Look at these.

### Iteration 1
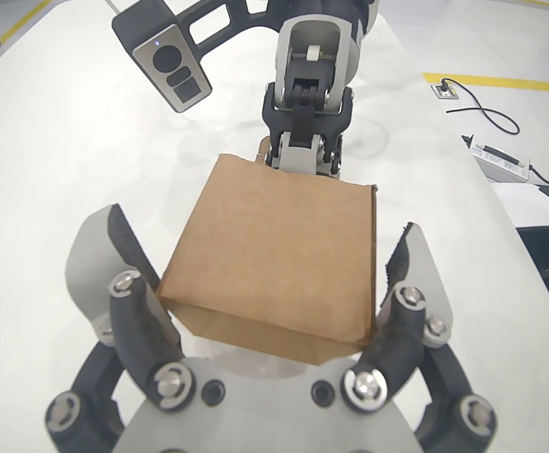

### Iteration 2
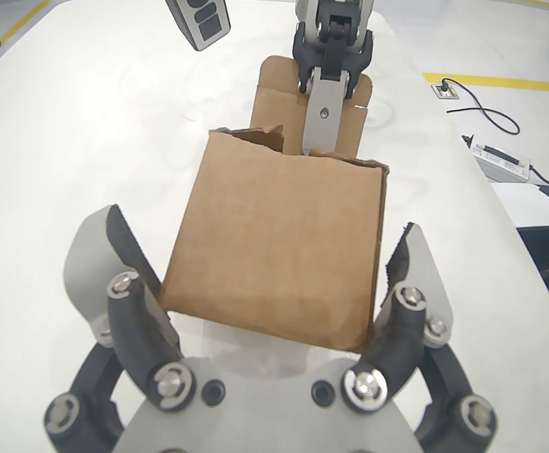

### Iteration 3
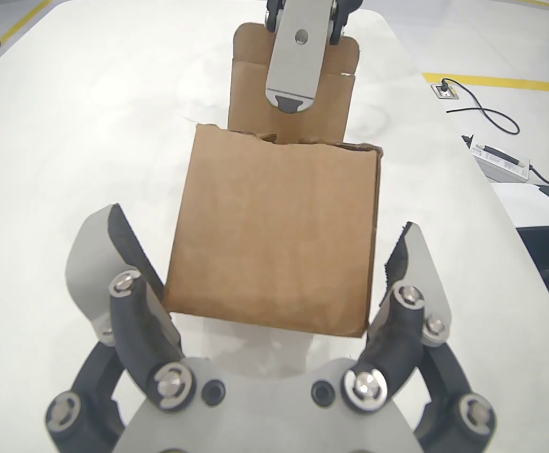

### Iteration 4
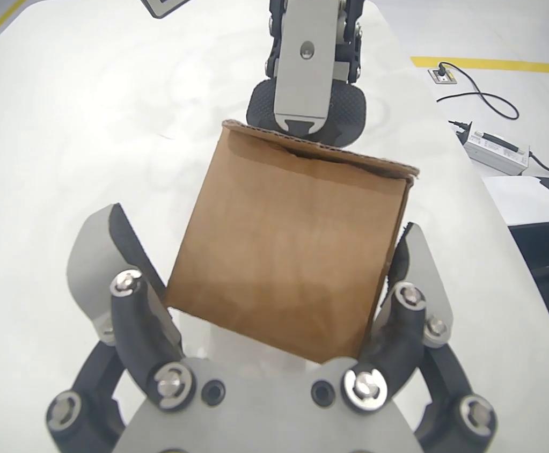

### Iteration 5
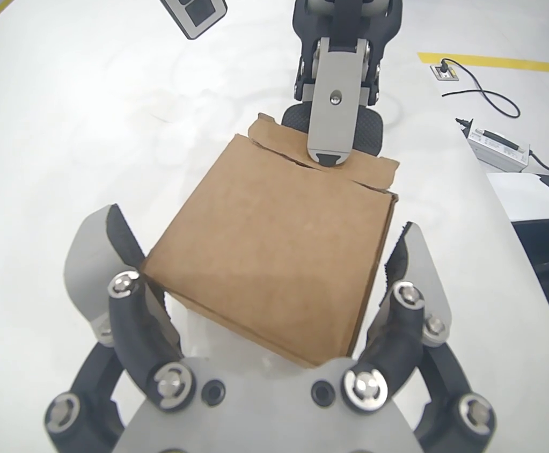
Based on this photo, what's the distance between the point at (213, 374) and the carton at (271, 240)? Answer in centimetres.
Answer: 5.8 cm
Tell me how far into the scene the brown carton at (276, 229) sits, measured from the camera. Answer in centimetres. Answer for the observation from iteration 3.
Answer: 10.4 cm
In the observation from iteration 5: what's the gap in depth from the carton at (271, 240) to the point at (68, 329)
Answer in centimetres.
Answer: 4.0 cm
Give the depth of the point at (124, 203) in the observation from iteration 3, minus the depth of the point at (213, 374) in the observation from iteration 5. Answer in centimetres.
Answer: 14.4 cm
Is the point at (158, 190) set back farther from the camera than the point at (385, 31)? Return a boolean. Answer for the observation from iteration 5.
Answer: true
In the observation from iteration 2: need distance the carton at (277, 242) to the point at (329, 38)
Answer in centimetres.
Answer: 12.0 cm
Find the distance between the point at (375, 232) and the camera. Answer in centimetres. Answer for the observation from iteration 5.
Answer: 11.4 cm
